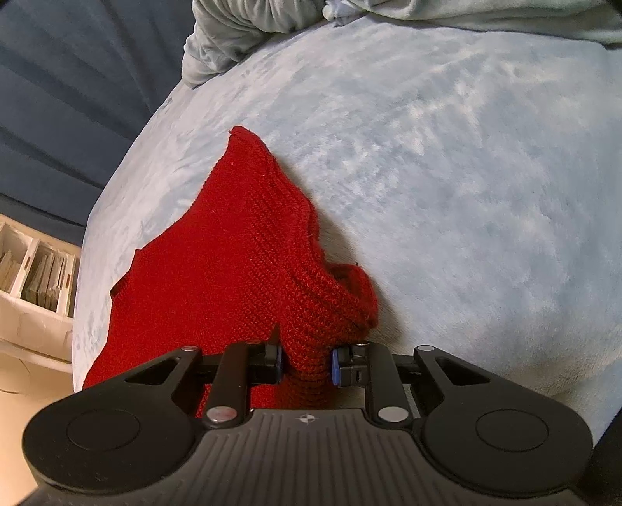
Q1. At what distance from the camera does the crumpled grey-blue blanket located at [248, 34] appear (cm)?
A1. Approximately 52.7 centimetres

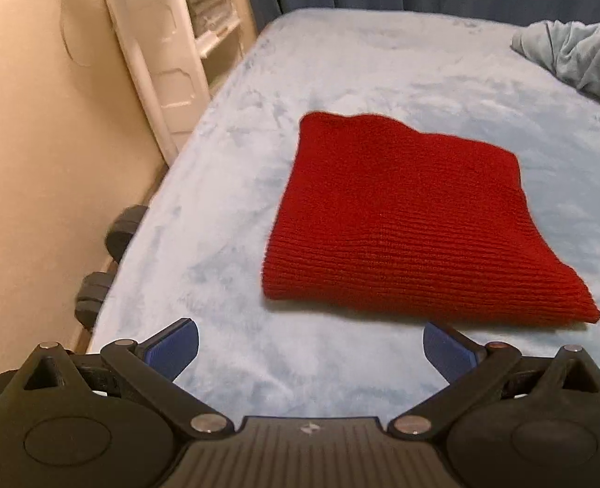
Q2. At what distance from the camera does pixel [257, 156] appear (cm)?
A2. Approximately 51.6 centimetres

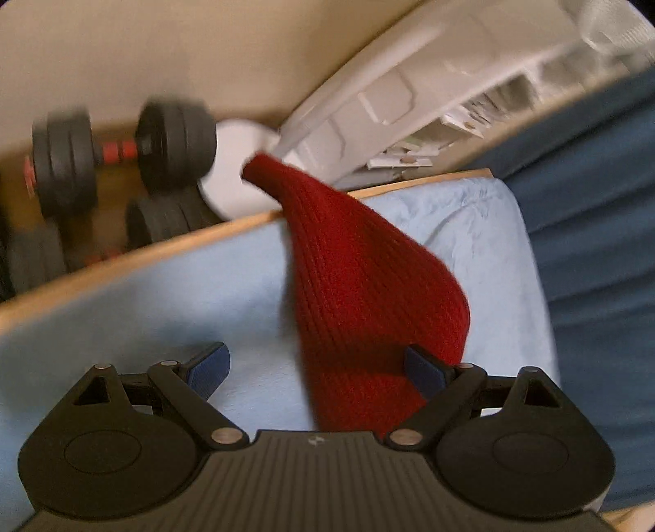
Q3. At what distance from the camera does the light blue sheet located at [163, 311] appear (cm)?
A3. Approximately 14.0 centimetres

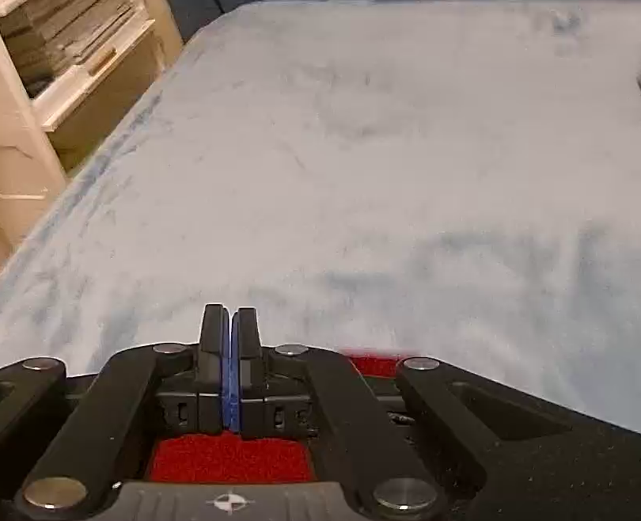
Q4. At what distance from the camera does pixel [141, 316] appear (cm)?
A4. Approximately 61.6 centimetres

